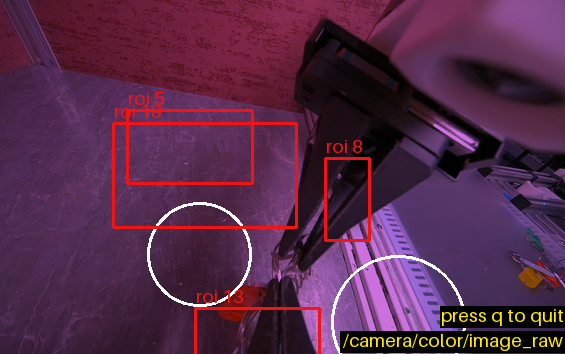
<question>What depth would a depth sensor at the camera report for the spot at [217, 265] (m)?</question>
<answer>Roughly 0.259 m</answer>
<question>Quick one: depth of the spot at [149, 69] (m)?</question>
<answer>Roughly 0.574 m</answer>
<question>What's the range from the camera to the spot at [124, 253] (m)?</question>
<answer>Roughly 0.246 m</answer>
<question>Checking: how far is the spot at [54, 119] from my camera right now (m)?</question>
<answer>Roughly 0.377 m</answer>
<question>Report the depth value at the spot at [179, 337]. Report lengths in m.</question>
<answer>Roughly 0.203 m</answer>
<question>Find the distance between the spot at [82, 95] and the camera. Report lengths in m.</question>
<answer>Roughly 0.443 m</answer>
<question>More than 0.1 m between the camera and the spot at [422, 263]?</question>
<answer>Yep</answer>
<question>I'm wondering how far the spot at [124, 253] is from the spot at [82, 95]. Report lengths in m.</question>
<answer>Roughly 0.410 m</answer>
